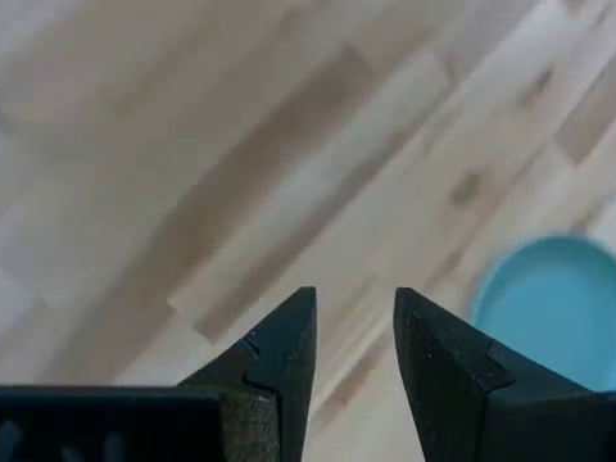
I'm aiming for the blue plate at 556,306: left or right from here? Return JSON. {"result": "right"}
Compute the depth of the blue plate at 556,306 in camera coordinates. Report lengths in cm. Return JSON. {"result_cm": 36.7}
